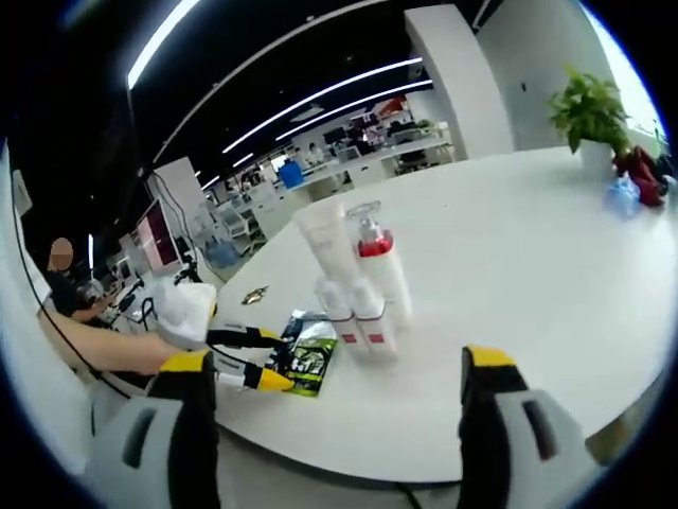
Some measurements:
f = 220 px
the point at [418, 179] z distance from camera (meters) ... 0.897
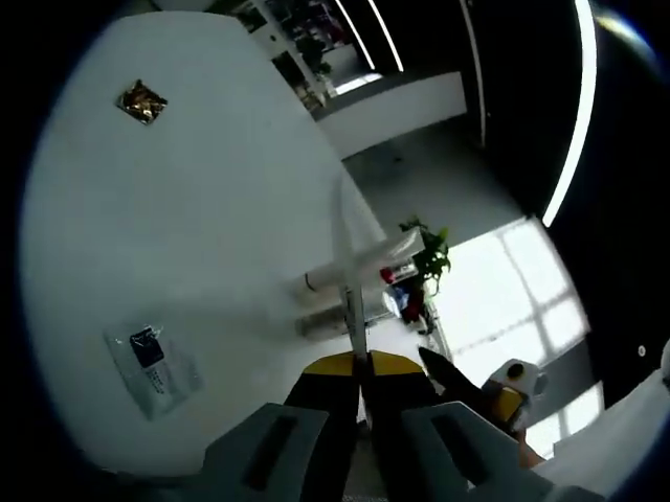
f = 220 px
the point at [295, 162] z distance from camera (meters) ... 0.495
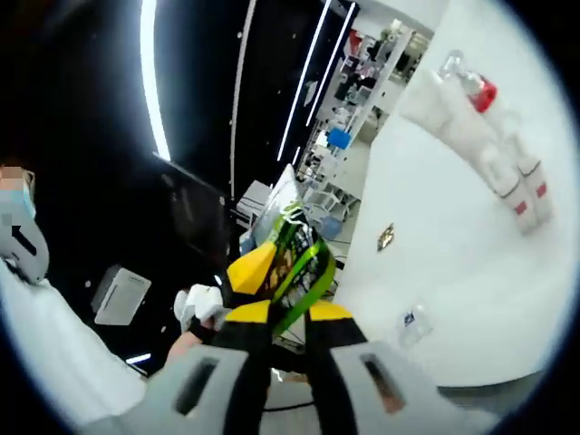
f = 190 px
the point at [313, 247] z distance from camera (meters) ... 0.122
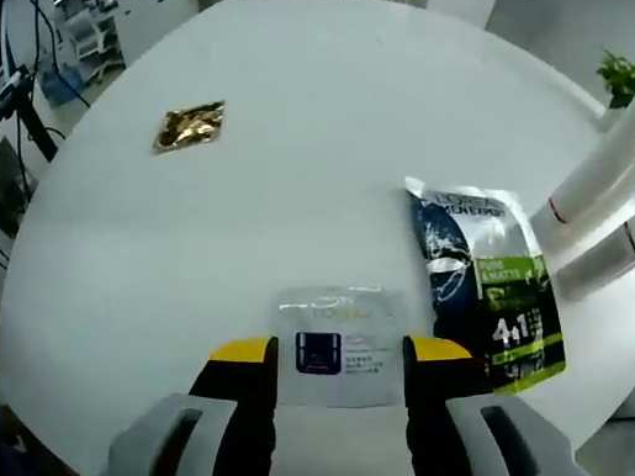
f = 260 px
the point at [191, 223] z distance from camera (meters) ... 0.157
